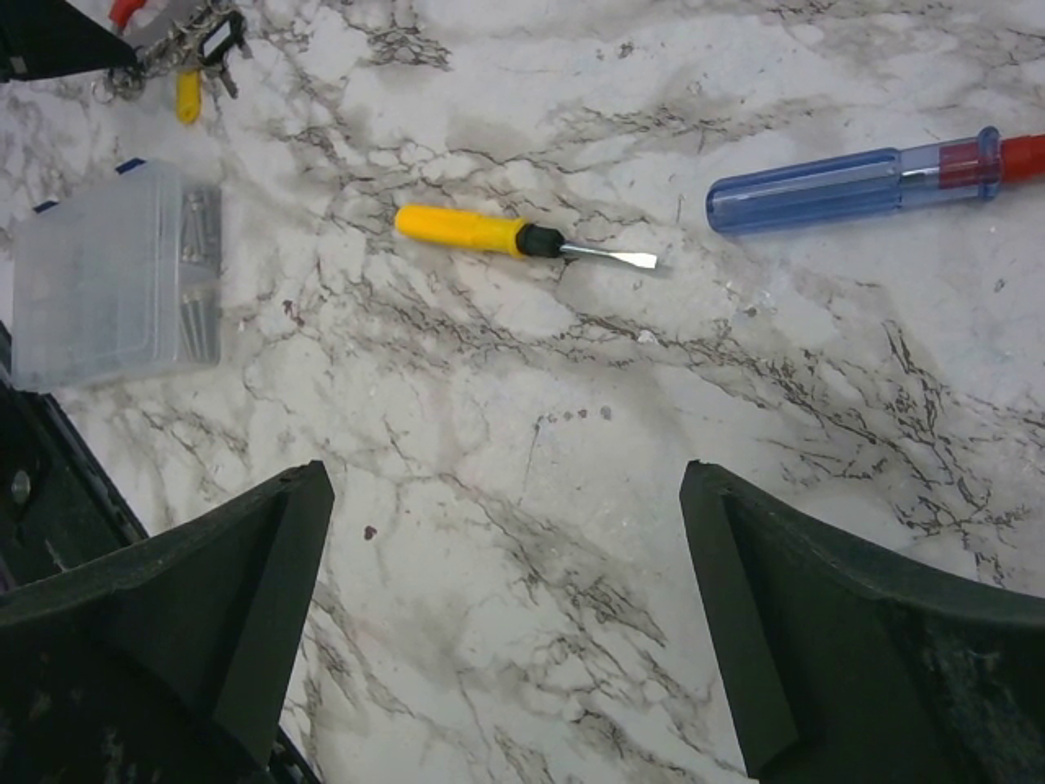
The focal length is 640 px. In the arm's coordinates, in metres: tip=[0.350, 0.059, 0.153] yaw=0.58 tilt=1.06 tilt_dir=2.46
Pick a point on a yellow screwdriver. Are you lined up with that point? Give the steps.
Yellow screwdriver: at (516, 237)
Spot straight below the gripper: (677, 473)
Gap right in the picture ~ -0.065 m
Gap up in the picture ~ 0.109 m
Picture right, in the arm's axes = (cos(yaw), sin(yaw)) = (cos(0.58), sin(0.58)) = (0.836, 0.548)
Picture up, in the arm's axes = (-sin(yaw), cos(yaw)) = (-0.548, 0.836)
Move = gap right * picture right + gap up * picture up = -0.065 * (0.836, 0.548) + 0.109 * (-0.548, 0.836) = (-0.114, 0.056) m
New position = tip + move = (0.350, 0.059) + (-0.114, 0.056) = (0.236, 0.115) m
Length of the move = sqrt((-0.114)**2 + 0.056**2) = 0.127 m
Lined up (within 0.02 m)? 0.127 >= 0.02, so no
